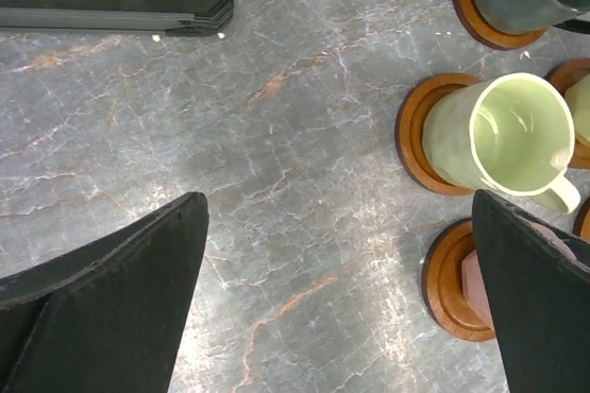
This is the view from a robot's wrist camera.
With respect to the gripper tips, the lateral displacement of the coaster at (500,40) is 15 cm to the right.
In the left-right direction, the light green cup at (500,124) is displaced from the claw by 14 cm to the right.
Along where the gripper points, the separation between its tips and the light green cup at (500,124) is 19 cm.
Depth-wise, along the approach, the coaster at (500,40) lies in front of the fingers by 26 cm.
